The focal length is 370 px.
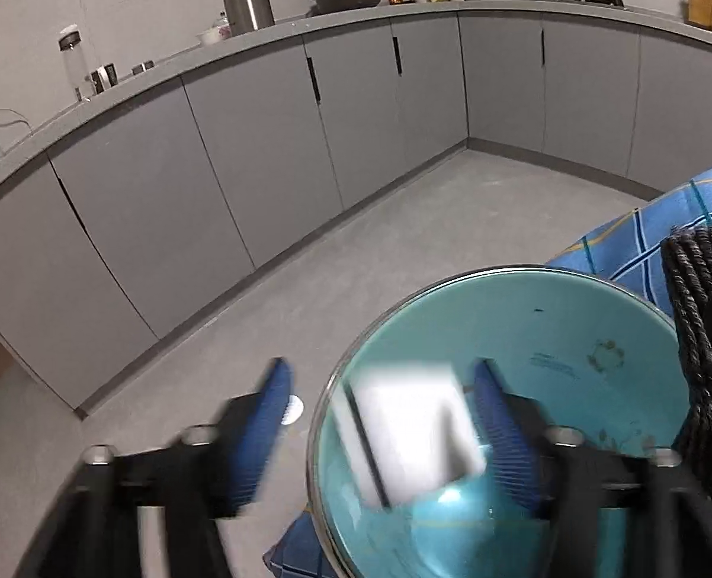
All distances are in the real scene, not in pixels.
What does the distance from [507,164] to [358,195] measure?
30.23 inches

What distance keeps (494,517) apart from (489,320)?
0.186 meters

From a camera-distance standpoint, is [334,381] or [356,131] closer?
[334,381]

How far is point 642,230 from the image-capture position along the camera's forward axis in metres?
0.281

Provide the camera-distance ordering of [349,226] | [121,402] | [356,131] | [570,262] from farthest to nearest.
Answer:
[349,226] > [356,131] > [121,402] > [570,262]

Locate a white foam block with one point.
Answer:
[415,442]

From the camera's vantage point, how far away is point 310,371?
0.945 meters

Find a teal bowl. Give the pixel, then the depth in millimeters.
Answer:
[557,336], 236 millimeters

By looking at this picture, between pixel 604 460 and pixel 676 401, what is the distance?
0.160 meters

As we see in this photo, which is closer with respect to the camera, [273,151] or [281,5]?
[273,151]

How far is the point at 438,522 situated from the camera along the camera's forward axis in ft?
0.913

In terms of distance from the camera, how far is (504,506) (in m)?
0.266

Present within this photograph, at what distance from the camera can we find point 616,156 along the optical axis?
3.778 feet

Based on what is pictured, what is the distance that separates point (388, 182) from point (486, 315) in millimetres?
1288

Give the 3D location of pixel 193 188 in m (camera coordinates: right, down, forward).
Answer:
(-0.448, -0.268, 0.905)

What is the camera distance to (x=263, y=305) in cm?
116.6

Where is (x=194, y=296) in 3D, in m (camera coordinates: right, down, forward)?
(-0.499, 0.026, 1.054)

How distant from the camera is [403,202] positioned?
1454mm

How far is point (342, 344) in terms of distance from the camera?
993 mm
